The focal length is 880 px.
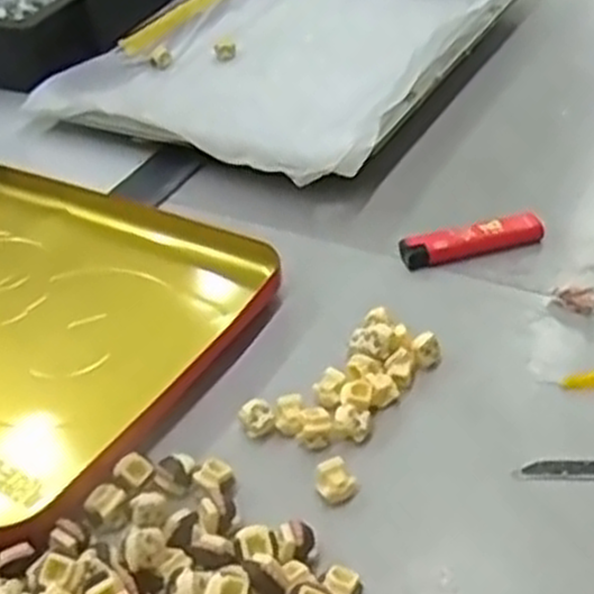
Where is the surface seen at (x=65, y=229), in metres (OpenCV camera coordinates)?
(-0.134, -0.039, 0.511)

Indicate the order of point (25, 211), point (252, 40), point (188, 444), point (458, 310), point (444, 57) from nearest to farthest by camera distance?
point (188, 444), point (458, 310), point (25, 211), point (444, 57), point (252, 40)

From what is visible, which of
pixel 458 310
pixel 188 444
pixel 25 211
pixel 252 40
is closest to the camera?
pixel 188 444

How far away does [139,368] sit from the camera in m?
0.43

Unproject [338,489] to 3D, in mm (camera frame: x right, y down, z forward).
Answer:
(17, 77, 356)

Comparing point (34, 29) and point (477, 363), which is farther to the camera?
point (34, 29)

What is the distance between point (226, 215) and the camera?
0.53m

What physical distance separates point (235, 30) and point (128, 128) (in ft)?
0.68

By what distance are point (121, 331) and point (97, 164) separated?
0.636 feet

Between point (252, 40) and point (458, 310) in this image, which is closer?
point (458, 310)

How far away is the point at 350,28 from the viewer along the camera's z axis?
0.71 metres

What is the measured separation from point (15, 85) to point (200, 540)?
17.94 inches

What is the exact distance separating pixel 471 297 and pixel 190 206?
188 millimetres

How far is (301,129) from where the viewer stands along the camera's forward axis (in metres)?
0.57

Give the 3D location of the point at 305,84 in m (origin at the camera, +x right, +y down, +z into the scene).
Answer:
(0.007, -0.156, 0.639)

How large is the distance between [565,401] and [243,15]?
48.8cm

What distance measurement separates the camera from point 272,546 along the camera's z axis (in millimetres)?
335

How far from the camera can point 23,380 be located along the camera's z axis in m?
0.43

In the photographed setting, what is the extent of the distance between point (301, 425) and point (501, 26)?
1.327 feet

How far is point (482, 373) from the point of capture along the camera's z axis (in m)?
0.41

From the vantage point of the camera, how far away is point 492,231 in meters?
0.47

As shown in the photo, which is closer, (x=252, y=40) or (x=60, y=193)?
(x=60, y=193)

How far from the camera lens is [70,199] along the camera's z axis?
0.53 metres
